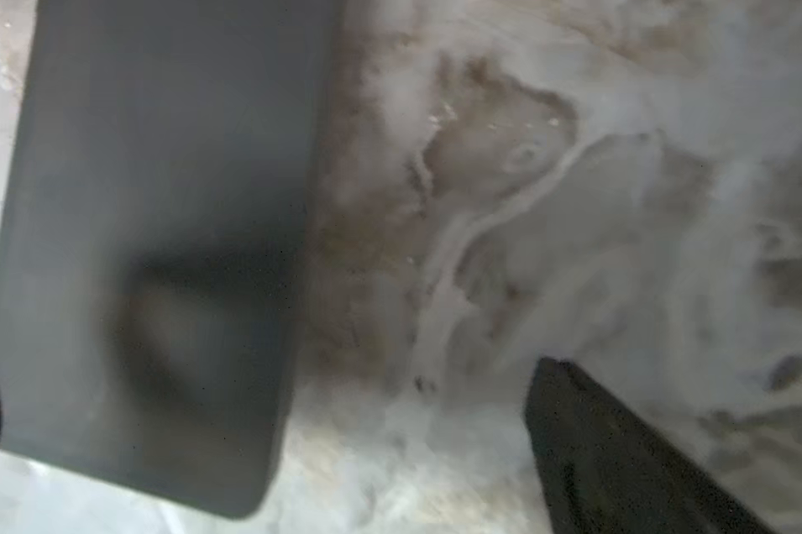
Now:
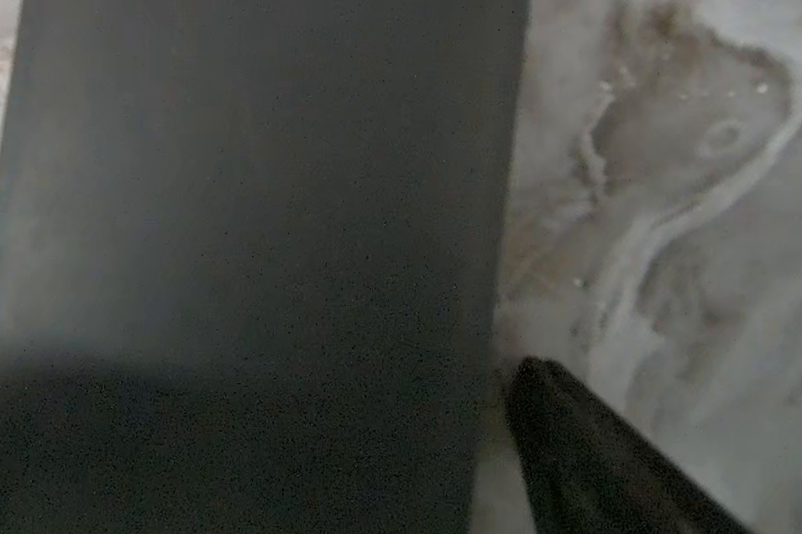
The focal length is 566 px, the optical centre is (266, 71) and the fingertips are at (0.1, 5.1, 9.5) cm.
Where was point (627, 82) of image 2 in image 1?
[450, 116]
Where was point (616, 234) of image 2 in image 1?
[440, 227]
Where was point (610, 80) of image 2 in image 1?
[437, 114]
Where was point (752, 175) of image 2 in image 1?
[545, 186]
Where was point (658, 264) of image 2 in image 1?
[472, 250]
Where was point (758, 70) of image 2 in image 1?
[550, 108]
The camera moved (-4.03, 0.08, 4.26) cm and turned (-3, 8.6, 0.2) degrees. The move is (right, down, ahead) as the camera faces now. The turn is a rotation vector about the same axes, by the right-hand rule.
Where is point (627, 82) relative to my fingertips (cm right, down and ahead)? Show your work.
Same point in image 1: (450, 116)
Lens distortion: small
Without the rotation = (450, 116) rotated by (3, -8.6, -0.2) degrees = (360, 85)
Disparity in x = 360 - 627 = -267 px
Pixels from centre = 360 - 266 = 94 px
Depth = (focal length * move right - pixels from centre * move ahead) / disparity = (566 * (-4.03) - 94 * 4.26) / (-267) = (-2280.98 - 400.44) / (-267) = -2681.42 / (-267) = 10.0 cm
Right of the camera = (x - centre x) * depth / focal length = (627 - 266) * 10.0 / 566 = 6.4 cm
Down from the camera = (y - centre y) * depth / focal length = (82 - 71) * 10.0 / 566 = 0.2 cm
Offset = (right, down, depth) - fingertips = (6.4, 0.2, 10.0) - (0.1, 5.1, 9.5) = (6.3, -4.9, 0.5) cm
Between the fingers? no
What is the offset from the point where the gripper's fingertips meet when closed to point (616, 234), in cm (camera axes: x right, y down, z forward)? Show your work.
Same point in image 1: (440, 227)
Lens distortion: small
Without the rotation = (440, 227) rotated by (3, -8.6, -0.2) degrees = (349, 190)
Disparity in x = 349 - 616 = -267 px
Pixels from centre = 349 - 266 = 83 px
Depth = (focal length * move right - pixels from centre * move ahead) / disparity = (566 * (-4.03) - 83 * 4.26) / (-267) = (-2280.98 - 353.58) / (-267) = -2634.56 / (-267) = 9.9 cm
Right of the camera = (x - centre x) * depth / focal length = (616 - 266) * 9.9 / 566 = 6.1 cm
Down from the camera = (y - centre y) * depth / focal length = (234 - 71) * 9.9 / 566 = 2.9 cm
Offset = (right, down, depth) - fingertips = (6.1, 2.9, 9.9) - (0.1, 5.1, 9.5) = (6.0, -2.2, 0.4) cm
Between the fingers? no
